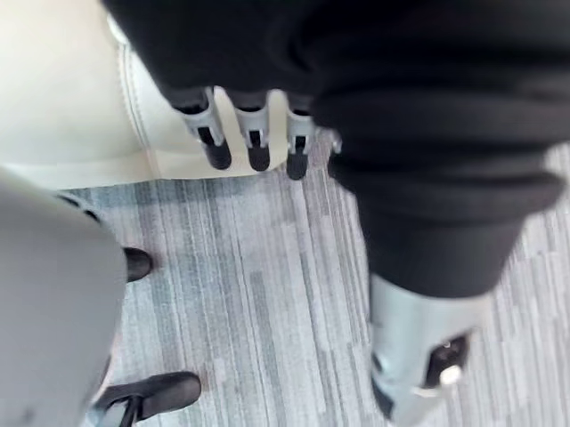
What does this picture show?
It shows a close view of a black and silver robotic hand above a grey striped floor, next to a cream padded surface.
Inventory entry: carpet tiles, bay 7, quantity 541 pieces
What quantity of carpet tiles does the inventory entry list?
The entry lists 541 pieces.
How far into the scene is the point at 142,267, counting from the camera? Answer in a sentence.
The point at 142,267 has a depth from the camera of 50.9 cm.
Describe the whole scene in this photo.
A robotic hand with black and silver parts hangs over a grey, streaky striped floor. A cream padded surface with a stitched seam fills the upper left. A smooth grey shape with dark-tipped pieces beside it comes in from the left edge.
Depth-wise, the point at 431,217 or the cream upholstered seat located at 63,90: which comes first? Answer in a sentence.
Of the point at 431,217 and the cream upholstered seat located at 63,90, the shallower in depth is the point at 431,217.
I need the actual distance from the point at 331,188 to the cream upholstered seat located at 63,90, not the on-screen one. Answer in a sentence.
The real-world distance between the point at 331,188 and the cream upholstered seat located at 63,90 is approximately 53.7 cm.
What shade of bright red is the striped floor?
It isn't red; it's grey.
